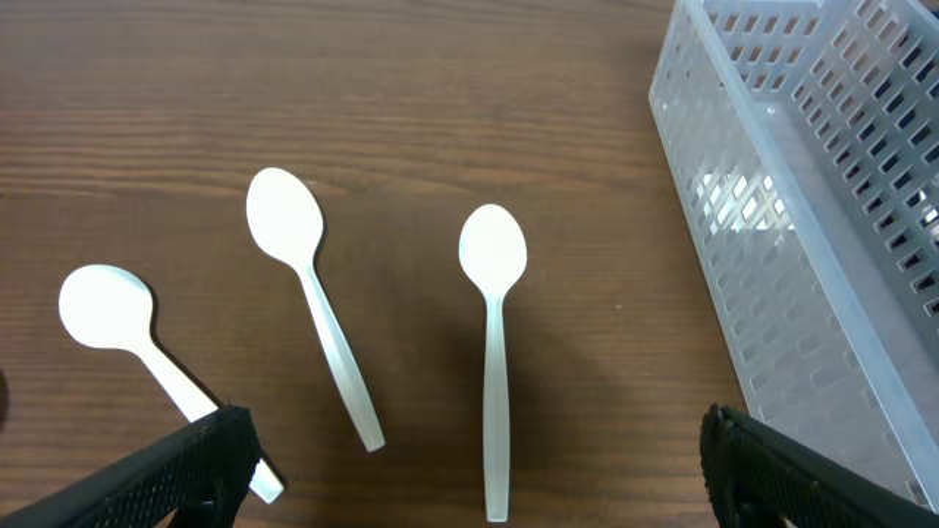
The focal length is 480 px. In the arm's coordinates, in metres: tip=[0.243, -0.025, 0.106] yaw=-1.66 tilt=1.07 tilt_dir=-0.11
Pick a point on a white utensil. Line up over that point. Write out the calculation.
White utensil: at (285, 217)
Where the gripper would land: (455, 518)
Gap right in the picture ~ -0.099 m
Gap up in the picture ~ 0.146 m
Picture right, in the arm's axes = (cos(yaw), sin(yaw)) = (cos(-1.66), sin(-1.66)) = (-0.089, -0.996)
Picture up, in the arm's axes = (-sin(yaw), cos(yaw)) = (0.996, -0.089)
Move = gap right * picture right + gap up * picture up = -0.099 * (-0.089, -0.996) + 0.146 * (0.996, -0.089) = (0.154, 0.086) m
Target = tip + move = (0.243, -0.025) + (0.154, 0.086) = (0.397, 0.061) m
Distance to move = sqrt(0.154**2 + 0.086**2) = 0.176 m
Lined up already (within 0.02 m)? 0.176 >= 0.02, so no
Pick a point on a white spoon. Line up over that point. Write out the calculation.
White spoon: at (106, 301)
Where the gripper would land: (455, 518)
Gap right in the picture ~ -0.178 m
Gap up in the picture ~ 0.093 m
Picture right, in the arm's axes = (cos(yaw), sin(yaw)) = (cos(-1.66), sin(-1.66)) = (-0.089, -0.996)
Picture up, in the arm's axes = (-sin(yaw), cos(yaw)) = (0.996, -0.089)
Move = gap right * picture right + gap up * picture up = -0.178 * (-0.089, -0.996) + 0.093 * (0.996, -0.089) = (0.108, 0.169) m
Target = tip + move = (0.243, -0.025) + (0.108, 0.169) = (0.351, 0.144) m
Distance to move = sqrt(0.108**2 + 0.169**2) = 0.201 m
Lined up already (within 0.02 m)? 0.201 >= 0.02, so no
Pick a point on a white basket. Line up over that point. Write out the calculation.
White basket: at (794, 94)
Where the gripper would land: (455, 518)
Gap right in the picture ~ 0.237 m
Gap up in the picture ~ 0.273 m
Picture right, in the arm's axes = (cos(yaw), sin(yaw)) = (cos(-1.66), sin(-1.66)) = (-0.089, -0.996)
Picture up, in the arm's axes = (-sin(yaw), cos(yaw)) = (0.996, -0.089)
Move = gap right * picture right + gap up * picture up = 0.237 * (-0.089, -0.996) + 0.273 * (0.996, -0.089) = (0.251, -0.260) m
Target = tip + move = (0.243, -0.025) + (0.251, -0.260) = (0.494, -0.285) m
Distance to move = sqrt(0.251**2 + (-0.260)**2) = 0.361 m
Lined up already (within 0.02 m)? 0.361 >= 0.02, so no
